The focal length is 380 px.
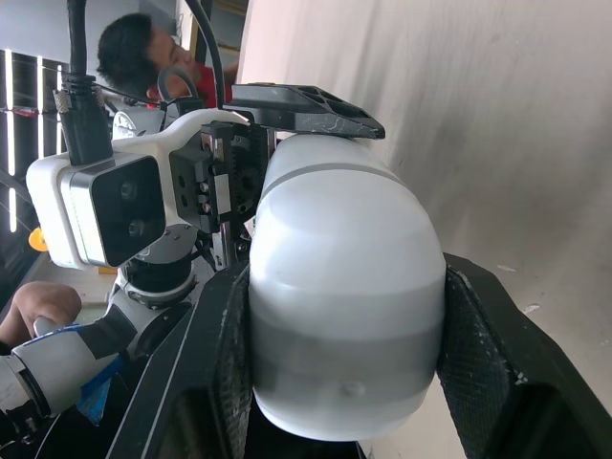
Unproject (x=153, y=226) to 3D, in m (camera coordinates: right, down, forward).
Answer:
(-0.067, -0.002, 0.164)

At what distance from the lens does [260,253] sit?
0.076m

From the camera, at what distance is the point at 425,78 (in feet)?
0.613

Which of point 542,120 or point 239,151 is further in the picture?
point 239,151

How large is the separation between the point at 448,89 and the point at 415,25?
52mm

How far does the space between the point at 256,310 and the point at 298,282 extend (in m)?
0.012

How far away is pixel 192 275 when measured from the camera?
0.366m

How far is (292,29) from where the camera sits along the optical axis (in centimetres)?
39.4

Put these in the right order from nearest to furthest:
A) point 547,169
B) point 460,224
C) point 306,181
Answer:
1. point 306,181
2. point 547,169
3. point 460,224

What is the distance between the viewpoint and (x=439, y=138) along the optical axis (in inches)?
6.87

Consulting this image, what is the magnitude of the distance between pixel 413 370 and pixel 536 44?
0.414 ft

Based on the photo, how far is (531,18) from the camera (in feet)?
0.443

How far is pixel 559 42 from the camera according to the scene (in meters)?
0.125

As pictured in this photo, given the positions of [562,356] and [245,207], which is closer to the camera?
[562,356]

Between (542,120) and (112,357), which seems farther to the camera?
(112,357)

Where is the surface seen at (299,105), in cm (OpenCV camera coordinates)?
(-0.3, -4.5, 13.6)

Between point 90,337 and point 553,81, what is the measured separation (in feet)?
1.252

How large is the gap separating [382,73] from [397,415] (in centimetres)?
19.9

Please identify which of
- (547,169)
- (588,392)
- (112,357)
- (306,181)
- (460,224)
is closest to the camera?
(588,392)

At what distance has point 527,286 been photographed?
0.130m

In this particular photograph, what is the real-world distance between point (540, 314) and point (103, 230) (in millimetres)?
159

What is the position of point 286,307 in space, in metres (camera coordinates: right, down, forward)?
(-0.004, 0.014, 0.070)

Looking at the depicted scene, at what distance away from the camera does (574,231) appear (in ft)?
0.383
